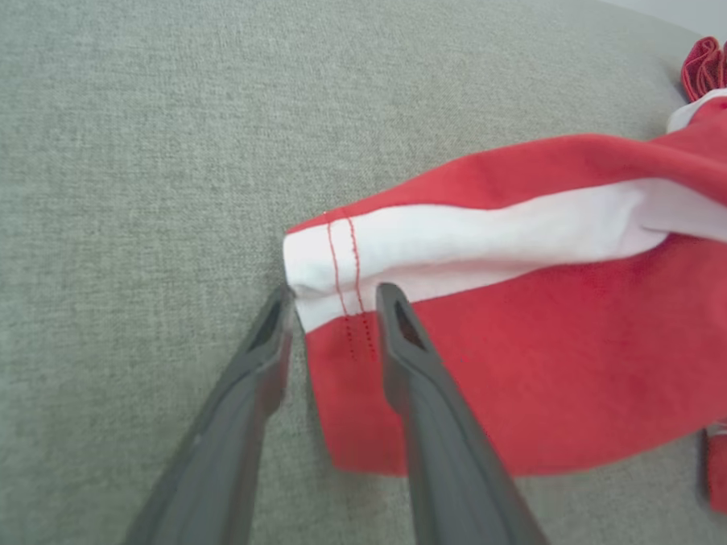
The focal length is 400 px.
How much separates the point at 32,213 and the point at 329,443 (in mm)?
95

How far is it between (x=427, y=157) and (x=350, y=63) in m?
0.053

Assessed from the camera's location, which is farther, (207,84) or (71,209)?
(207,84)

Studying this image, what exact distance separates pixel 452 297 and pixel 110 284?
9.6 centimetres

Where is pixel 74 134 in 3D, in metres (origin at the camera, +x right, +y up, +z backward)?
(-0.082, 0.039, -0.103)

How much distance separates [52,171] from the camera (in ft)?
0.317

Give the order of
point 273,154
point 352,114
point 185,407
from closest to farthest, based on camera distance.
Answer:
point 185,407
point 273,154
point 352,114

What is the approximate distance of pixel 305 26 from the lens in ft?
0.532

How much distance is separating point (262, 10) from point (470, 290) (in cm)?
14.3

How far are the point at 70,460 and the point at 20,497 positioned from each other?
1.1cm

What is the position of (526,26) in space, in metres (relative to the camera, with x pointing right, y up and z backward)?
(0.102, 0.154, -0.246)

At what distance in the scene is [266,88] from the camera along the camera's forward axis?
136mm

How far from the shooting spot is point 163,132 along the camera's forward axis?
0.371ft

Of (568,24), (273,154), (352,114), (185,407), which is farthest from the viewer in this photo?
(568,24)

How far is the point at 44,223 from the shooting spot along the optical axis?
0.091 metres

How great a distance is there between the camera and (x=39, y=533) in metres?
0.071

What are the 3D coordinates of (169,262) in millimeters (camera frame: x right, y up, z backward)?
(-50, 2, -98)

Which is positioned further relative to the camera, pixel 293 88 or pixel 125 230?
pixel 293 88

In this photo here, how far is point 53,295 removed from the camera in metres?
0.086

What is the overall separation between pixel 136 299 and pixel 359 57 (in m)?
0.132

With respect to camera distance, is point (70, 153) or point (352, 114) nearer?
point (70, 153)

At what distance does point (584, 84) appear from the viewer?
0.739ft

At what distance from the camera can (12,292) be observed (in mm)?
83
